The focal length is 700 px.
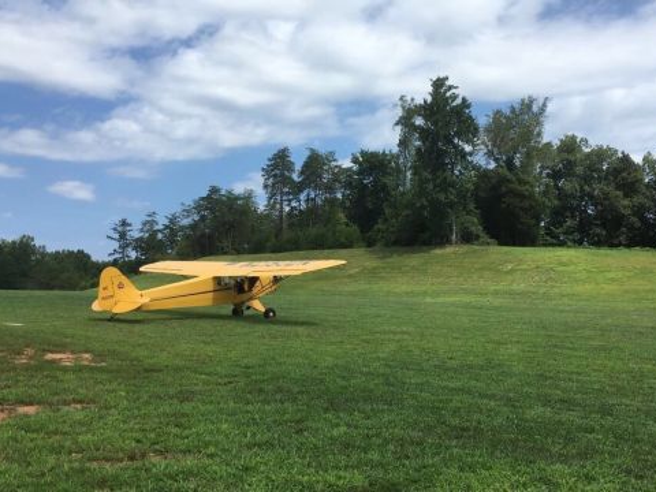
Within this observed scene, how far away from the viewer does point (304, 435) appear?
7.78 metres

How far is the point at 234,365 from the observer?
12636 millimetres

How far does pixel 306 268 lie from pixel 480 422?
1584cm

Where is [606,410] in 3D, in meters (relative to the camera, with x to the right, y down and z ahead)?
(3.84, 2.28, 9.47)

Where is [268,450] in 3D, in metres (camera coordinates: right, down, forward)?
(-0.60, 2.09, 7.19)

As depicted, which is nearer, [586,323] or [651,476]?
[651,476]

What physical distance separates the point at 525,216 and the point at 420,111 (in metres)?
21.3

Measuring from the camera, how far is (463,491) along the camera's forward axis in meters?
5.99

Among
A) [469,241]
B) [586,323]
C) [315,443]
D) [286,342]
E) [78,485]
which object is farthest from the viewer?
[469,241]

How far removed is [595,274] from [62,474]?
4715 centimetres

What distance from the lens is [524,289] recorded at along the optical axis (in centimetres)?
4480

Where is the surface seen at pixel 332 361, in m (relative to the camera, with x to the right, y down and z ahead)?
(0.10, 2.21, 13.41)

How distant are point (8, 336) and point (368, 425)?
9.88m

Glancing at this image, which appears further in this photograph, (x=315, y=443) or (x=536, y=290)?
(x=536, y=290)

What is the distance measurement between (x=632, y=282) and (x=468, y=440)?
41.9 m

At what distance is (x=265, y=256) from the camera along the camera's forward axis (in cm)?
7112

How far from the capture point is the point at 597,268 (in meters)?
50.4

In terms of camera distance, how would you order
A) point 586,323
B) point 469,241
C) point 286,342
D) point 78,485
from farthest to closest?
point 469,241, point 586,323, point 286,342, point 78,485

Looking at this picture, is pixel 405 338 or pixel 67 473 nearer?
pixel 67 473

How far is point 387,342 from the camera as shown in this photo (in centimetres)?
1693

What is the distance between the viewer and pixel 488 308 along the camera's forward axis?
31.3m

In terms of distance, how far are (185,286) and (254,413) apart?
50.7 ft

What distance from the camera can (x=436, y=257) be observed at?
59.7 meters
